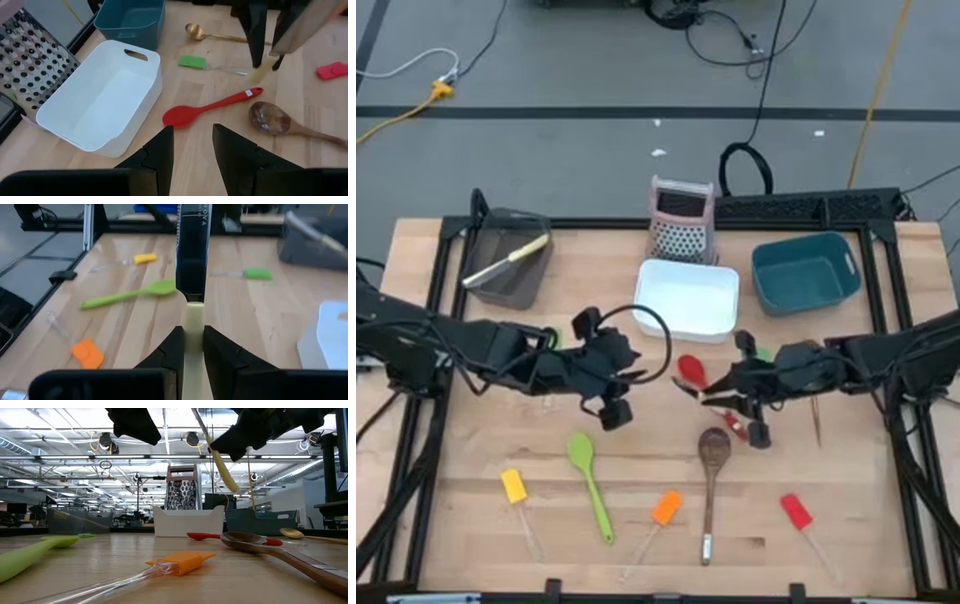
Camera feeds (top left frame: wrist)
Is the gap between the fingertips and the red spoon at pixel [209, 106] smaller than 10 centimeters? no
